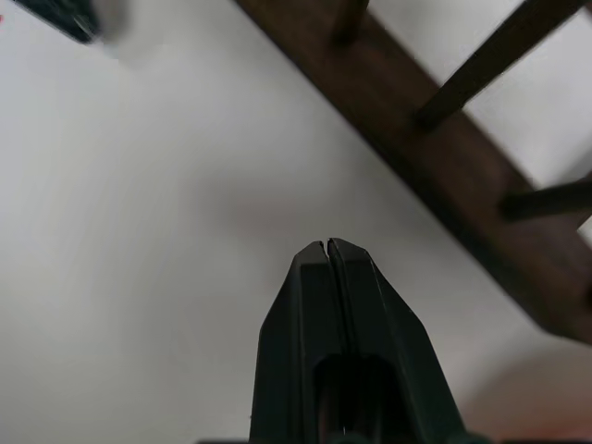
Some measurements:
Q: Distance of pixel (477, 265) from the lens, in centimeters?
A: About 13.3 cm.
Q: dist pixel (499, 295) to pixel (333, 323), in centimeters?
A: Somewhere around 9.7 cm.
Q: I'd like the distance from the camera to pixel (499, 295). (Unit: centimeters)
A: 13.3 cm.
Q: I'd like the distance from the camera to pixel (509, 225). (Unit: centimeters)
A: It's 12.9 cm away.
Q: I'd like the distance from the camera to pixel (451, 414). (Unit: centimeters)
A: About 5.6 cm from the camera.
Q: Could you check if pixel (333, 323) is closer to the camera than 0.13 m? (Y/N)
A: Y
